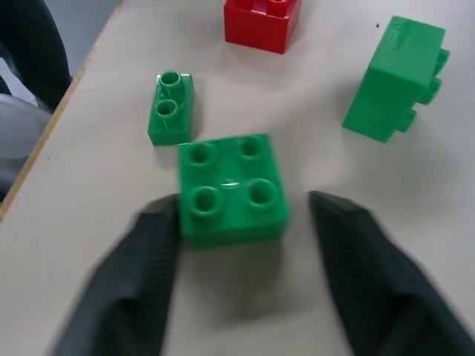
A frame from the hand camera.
Checking: how far is the four-stud green block near 231,185 from my camera right now?
0.088 meters

how wide would u say the four-stud green block near 231,185 is
0.031 meters

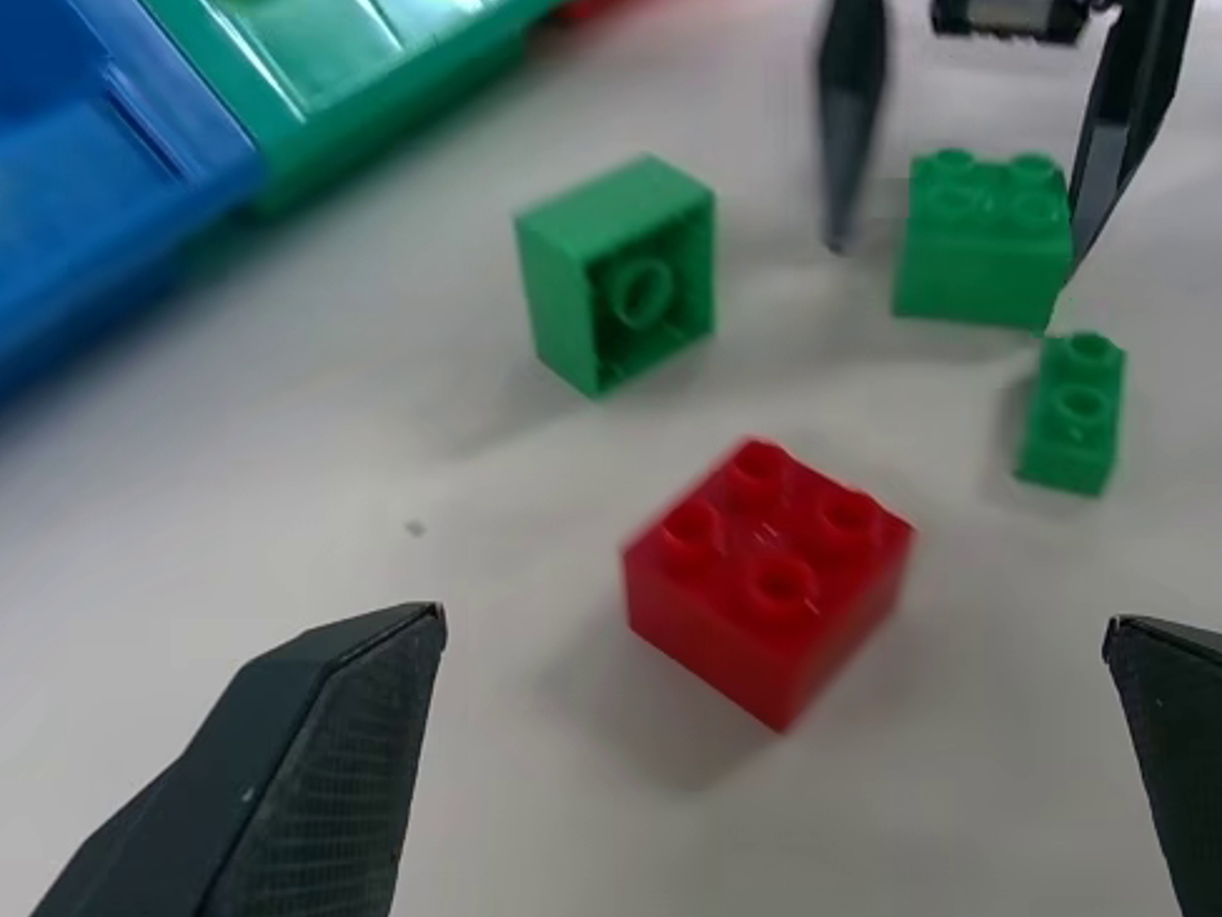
Checking: how far is the red block near 765,572 from my camera right now?
0.138 meters

how wide would u say the red block near 765,572 is
0.035 meters

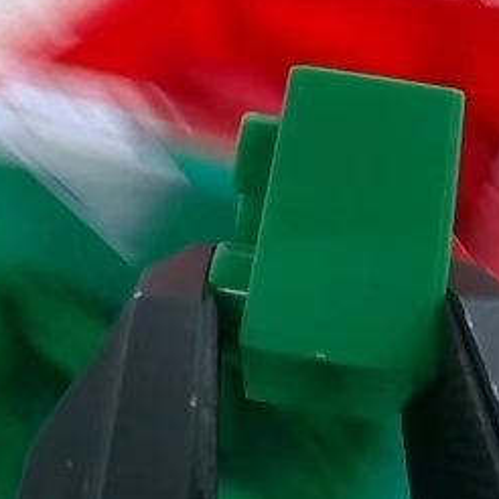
Checking: how far is the small green studded plastic brick near 345,240 from my camera right now?
0.082 meters

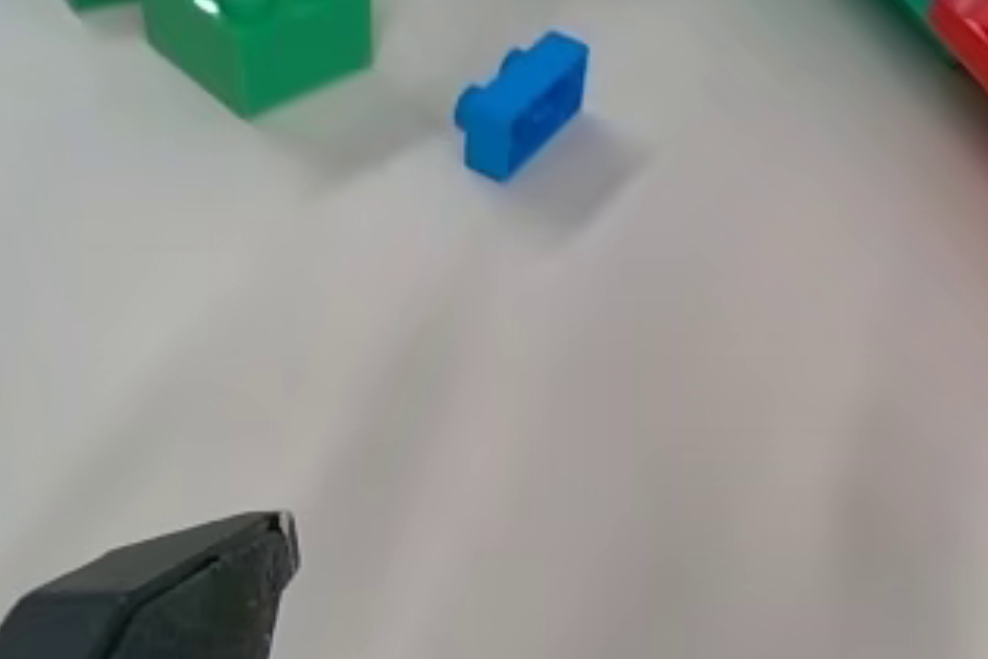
Checking: how far is the blue block near 519,98 from my camera right now?
0.232 meters

